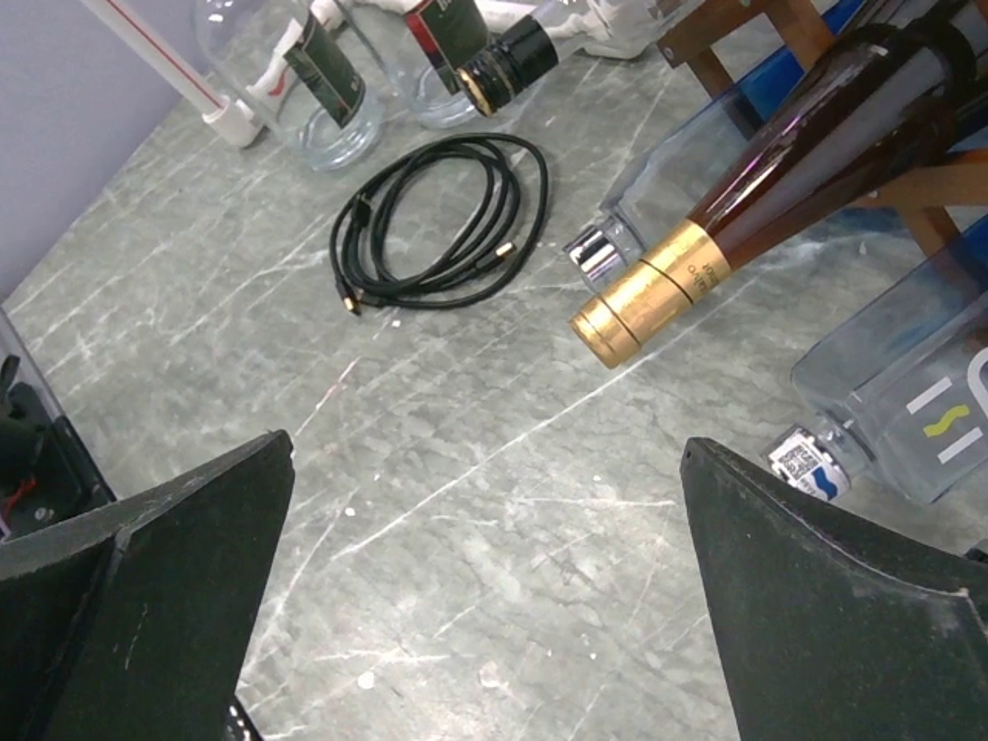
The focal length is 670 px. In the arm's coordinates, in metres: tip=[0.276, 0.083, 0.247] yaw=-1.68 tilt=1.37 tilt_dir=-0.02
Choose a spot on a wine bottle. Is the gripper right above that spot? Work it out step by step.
Wine bottle: pixel (913, 70)
Going straight down, the gripper lands at: (683, 602)
Gap right in the image ≈ 0.129 m
Gap up in the image ≈ 0.153 m
Image right, in the arm's axes = (cos(yaw), sin(yaw)) = (cos(-1.68), sin(-1.68)) = (-0.109, -0.994)
Image up, in the arm's axes = (-sin(yaw), cos(yaw)) = (0.994, -0.109)
Move = gap right × image right + gap up × image up = 0.129 × (-0.109, -0.994) + 0.153 × (0.994, -0.109) = (0.138, -0.145) m
Target = tip + move = (0.276, 0.083) + (0.138, -0.145) = (0.414, -0.062) m
Length of the move = √(0.138² + (-0.145)²) = 0.200 m
Lined up (within 0.02 m)? 0.200 ≥ 0.02, so no
